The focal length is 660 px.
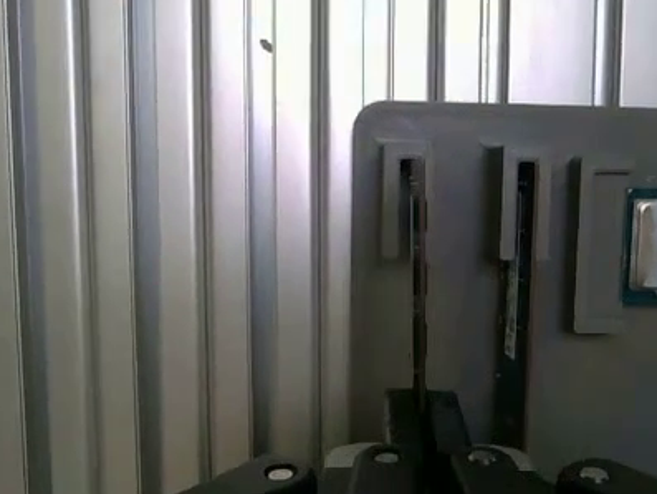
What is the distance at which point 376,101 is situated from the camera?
0.215 m

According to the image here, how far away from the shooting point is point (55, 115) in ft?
0.737

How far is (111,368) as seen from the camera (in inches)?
9.18

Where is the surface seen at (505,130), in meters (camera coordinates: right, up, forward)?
(0.059, 0.039, 0.212)

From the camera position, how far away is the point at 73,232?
0.228m

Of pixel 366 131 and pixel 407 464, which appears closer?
pixel 407 464

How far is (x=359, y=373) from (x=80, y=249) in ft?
0.343

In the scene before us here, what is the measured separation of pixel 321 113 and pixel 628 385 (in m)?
0.141

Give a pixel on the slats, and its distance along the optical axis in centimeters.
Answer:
[90, 246], 22.9 centimeters

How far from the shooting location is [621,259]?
206mm

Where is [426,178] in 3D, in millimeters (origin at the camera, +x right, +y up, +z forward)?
(31, 22, 204)

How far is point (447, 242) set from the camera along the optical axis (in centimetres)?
21.6

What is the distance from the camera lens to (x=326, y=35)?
219 millimetres

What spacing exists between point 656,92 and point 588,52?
2.7 cm

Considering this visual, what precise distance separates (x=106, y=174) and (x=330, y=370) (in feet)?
0.333

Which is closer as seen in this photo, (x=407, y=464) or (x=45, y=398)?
(x=407, y=464)

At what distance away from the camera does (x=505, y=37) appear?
217 millimetres

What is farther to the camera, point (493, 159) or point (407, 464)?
point (493, 159)
